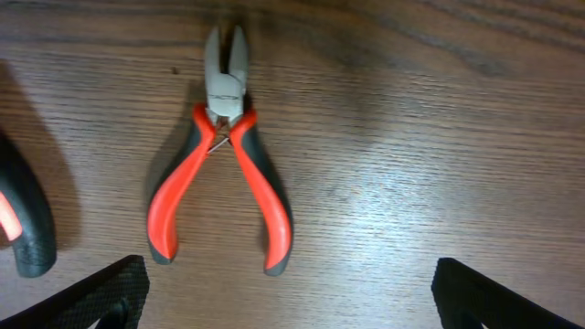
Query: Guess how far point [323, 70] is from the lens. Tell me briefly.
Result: Along the camera's viewing axis, point [323, 70] is 4.3 in out.
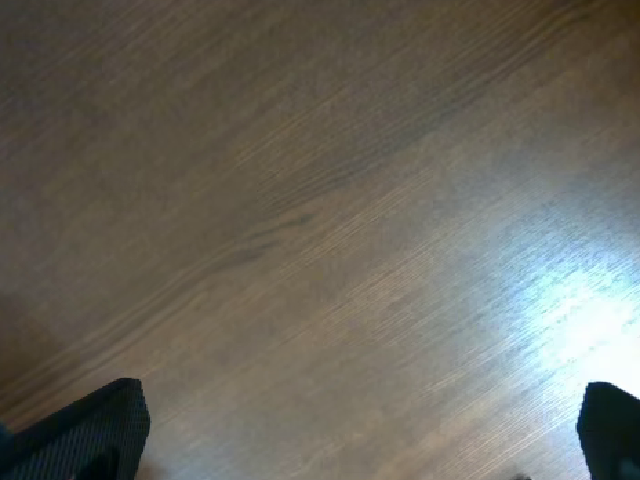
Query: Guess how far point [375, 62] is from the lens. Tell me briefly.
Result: Along the camera's viewing axis, point [375, 62] is 13.5 in out.
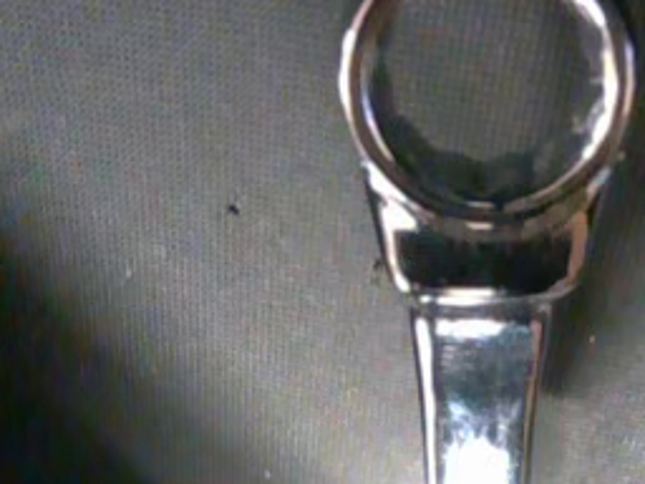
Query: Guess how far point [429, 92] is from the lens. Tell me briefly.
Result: Along the camera's viewing axis, point [429, 92] is 3.5 in out.
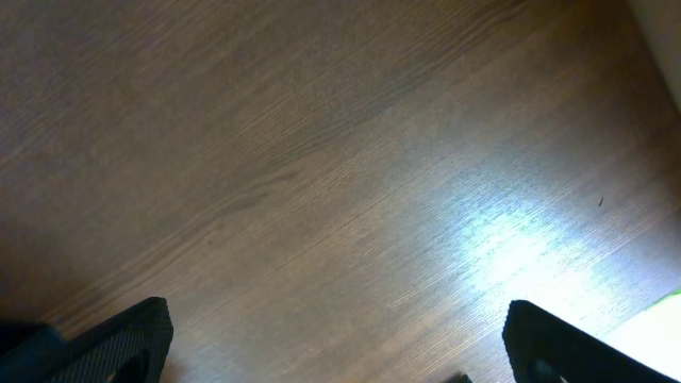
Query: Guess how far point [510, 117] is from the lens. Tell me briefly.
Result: Along the camera's viewing axis, point [510, 117] is 14.5 in out.
